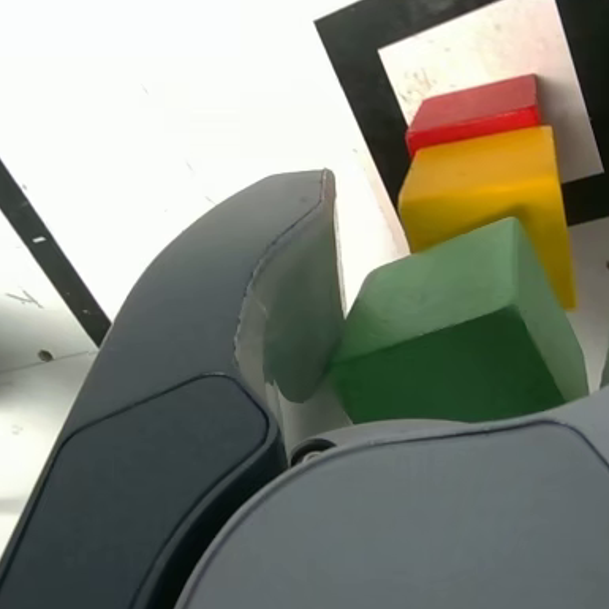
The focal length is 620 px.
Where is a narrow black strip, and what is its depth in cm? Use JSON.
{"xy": [10, 211], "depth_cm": 30.6}
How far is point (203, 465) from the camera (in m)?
0.064
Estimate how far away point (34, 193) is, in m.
0.297
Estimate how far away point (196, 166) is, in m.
0.266
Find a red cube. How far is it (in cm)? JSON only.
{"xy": [475, 113], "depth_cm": 19.2}
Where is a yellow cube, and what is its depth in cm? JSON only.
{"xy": [484, 185], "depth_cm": 15.6}
